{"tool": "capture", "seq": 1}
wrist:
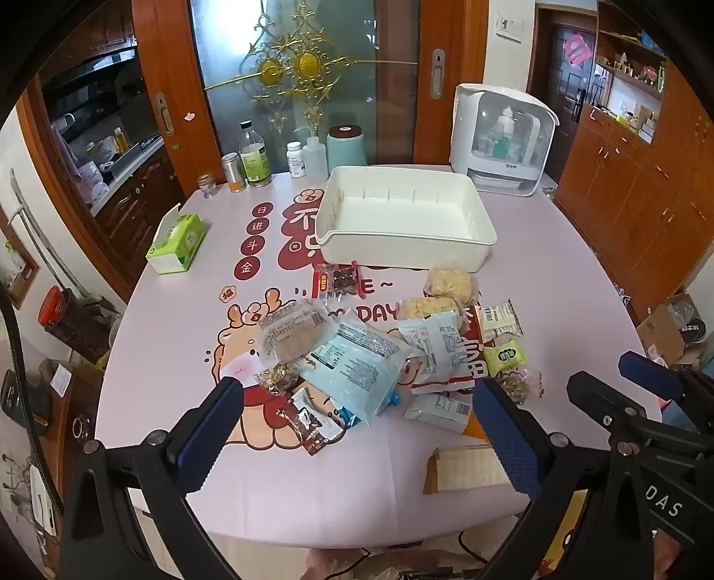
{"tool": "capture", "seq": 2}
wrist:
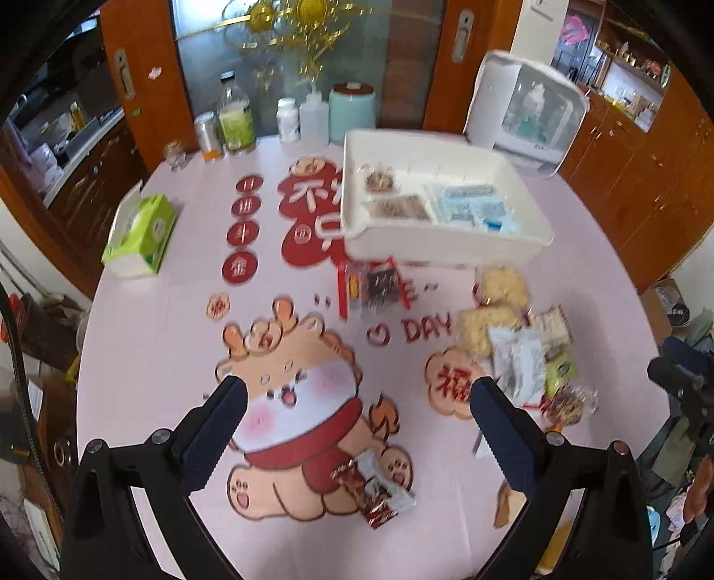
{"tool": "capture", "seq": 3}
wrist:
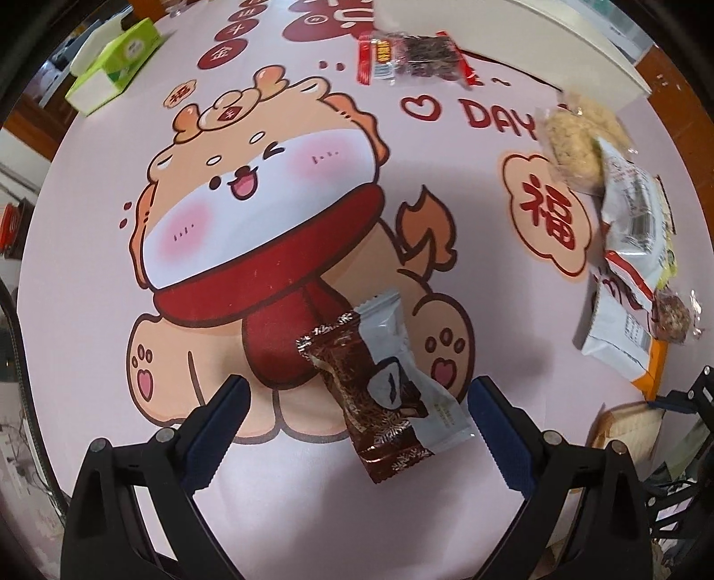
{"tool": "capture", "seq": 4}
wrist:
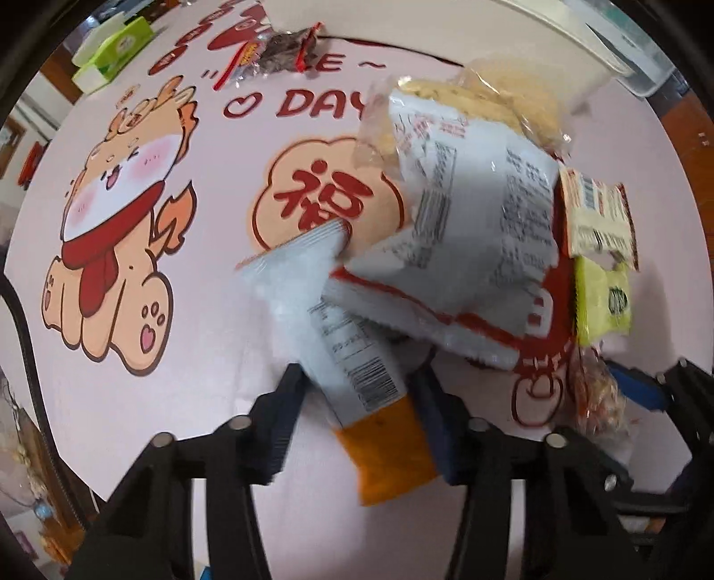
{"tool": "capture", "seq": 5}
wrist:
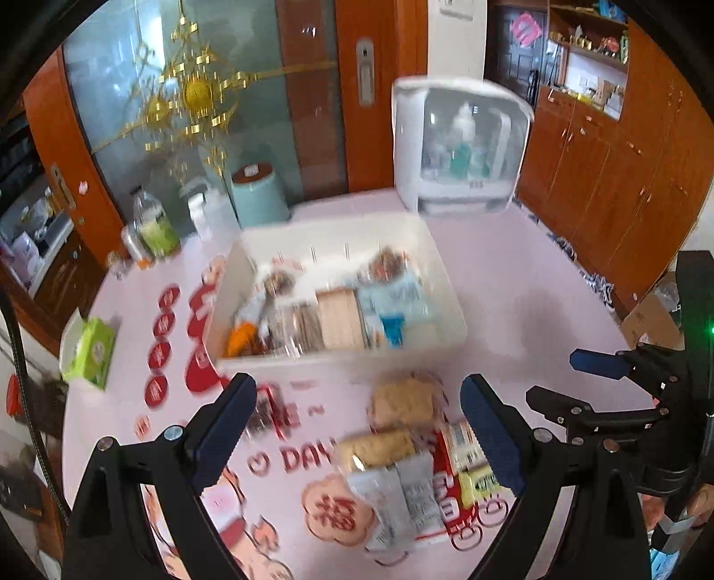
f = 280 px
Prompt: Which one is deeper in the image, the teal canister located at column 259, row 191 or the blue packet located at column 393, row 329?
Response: The teal canister

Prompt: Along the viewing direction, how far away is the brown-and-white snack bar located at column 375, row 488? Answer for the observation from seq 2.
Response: 0.232 meters

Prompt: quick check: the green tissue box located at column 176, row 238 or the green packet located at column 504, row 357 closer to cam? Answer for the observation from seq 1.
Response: The green packet

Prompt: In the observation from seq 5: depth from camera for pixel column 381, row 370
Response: 0.331 meters

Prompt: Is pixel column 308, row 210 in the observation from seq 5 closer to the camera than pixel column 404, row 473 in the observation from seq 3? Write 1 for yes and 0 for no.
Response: 0

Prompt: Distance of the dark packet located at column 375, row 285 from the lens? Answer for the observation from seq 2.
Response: 0.349 meters

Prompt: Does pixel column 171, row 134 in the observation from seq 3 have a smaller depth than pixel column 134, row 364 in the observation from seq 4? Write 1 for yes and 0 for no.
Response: 0

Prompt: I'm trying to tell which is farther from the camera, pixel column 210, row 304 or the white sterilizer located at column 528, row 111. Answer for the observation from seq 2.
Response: The white sterilizer located at column 528, row 111

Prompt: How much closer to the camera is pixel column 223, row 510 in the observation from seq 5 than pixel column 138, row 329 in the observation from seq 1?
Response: 0.192 meters

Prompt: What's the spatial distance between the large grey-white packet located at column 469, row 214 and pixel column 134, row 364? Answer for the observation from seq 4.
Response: 0.194 meters

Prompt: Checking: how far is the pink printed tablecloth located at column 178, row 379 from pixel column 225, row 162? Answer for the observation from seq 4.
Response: 0.134 meters

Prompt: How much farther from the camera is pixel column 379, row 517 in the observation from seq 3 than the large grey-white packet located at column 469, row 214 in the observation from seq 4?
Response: 0.038 meters

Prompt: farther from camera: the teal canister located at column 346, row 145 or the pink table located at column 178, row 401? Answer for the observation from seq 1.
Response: The teal canister

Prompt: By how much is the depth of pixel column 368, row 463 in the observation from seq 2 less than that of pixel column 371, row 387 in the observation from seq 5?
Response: 0.104 meters

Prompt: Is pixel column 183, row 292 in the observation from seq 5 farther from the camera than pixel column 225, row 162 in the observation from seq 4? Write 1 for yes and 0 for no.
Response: 1

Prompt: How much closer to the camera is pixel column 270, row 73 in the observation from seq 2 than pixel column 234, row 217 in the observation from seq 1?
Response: 0.174 meters

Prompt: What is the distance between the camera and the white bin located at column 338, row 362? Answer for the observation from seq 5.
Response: 0.296 meters

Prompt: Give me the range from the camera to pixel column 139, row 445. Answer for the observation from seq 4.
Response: 0.121 meters

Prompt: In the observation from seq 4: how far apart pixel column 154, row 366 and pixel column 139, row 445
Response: 0.063 meters

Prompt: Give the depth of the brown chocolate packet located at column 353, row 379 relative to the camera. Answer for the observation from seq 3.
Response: 0.113 meters

